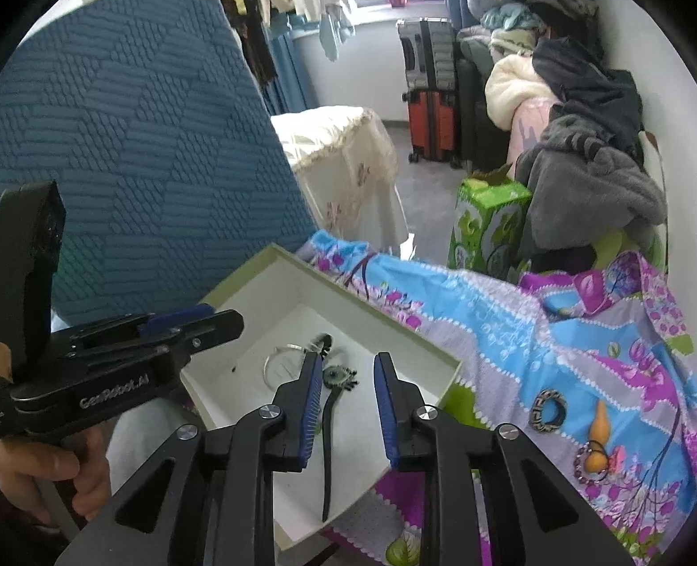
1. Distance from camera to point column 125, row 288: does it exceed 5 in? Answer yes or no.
Yes.
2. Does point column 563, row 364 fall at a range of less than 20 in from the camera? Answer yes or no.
Yes.
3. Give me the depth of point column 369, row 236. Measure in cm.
Roughly 73.2 cm.
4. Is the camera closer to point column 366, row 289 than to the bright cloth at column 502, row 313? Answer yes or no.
No.
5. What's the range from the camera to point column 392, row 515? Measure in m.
Roughly 0.183 m.
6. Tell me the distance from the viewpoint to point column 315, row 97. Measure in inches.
Roughly 77.3 in.
